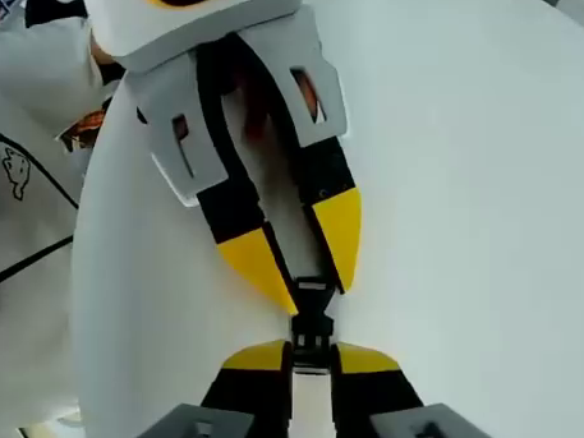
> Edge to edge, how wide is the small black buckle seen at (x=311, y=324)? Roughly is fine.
Probably around 2cm.
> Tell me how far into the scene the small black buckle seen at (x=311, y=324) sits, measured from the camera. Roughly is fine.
13cm or so.
